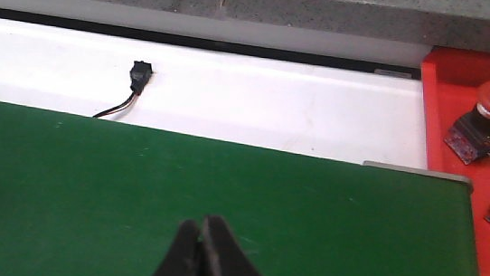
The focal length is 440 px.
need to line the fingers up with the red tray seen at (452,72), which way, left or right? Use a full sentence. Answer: Compared with the jaws, the red tray seen at (452,72) is off to the right.
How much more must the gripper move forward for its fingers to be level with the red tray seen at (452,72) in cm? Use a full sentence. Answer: The gripper's remaining advance to be level with the red tray seen at (452,72) is 35.4 centimeters.
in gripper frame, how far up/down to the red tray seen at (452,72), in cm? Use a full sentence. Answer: The TCP, moving up or down in the gripper's frame to center on the red tray seen at (452,72), needs to go 3.3 centimeters down.
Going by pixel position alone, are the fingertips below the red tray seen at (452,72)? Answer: Yes.
